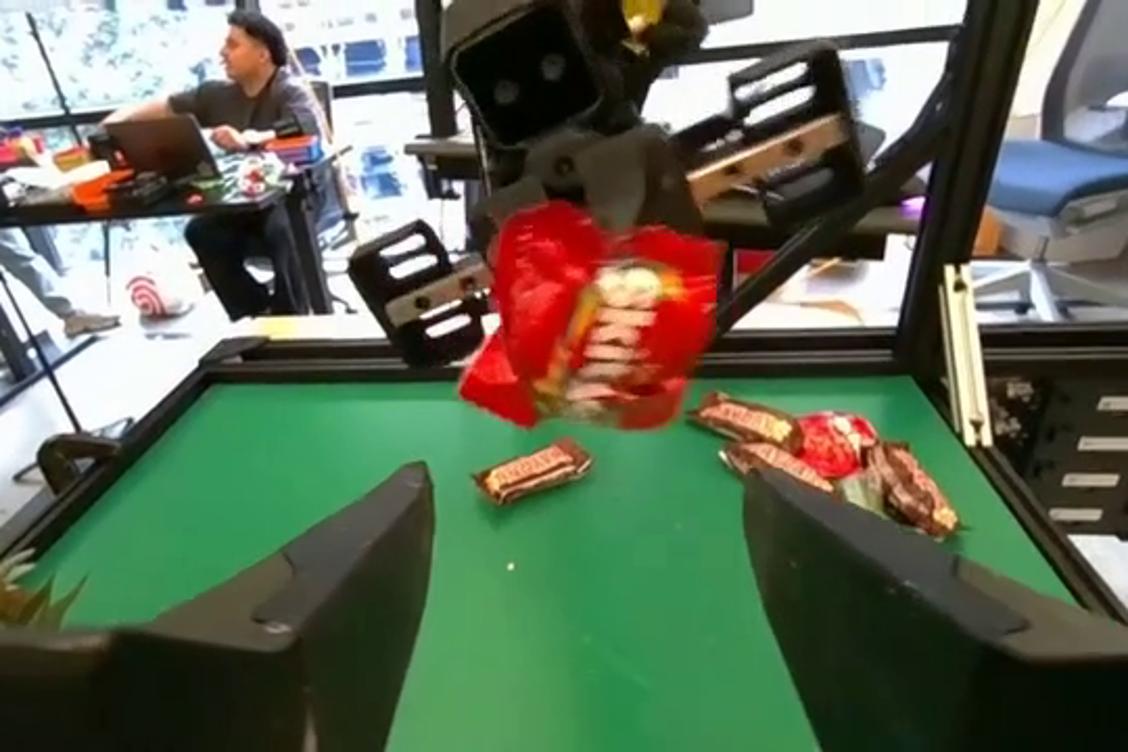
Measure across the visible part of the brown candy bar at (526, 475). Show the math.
Physical size ~ 8.8 cm
Edges: (485, 492), (586, 452)
Size in pixels = sqrt((586 - 485)**2 + (492 - 452)**2) = 109 px
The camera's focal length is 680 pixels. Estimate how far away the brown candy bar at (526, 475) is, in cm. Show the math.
Distance = focal length * physical size / size in pixels = 680 * 8.8 / 109 = 54.9 cm
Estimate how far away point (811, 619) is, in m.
0.084
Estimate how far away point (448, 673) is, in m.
0.395
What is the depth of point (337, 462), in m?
0.588
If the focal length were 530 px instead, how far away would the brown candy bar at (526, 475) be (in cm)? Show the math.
Distance = focal length * physical size / size in pixels = 530 * 8.8 / 109 = 42.8 cm
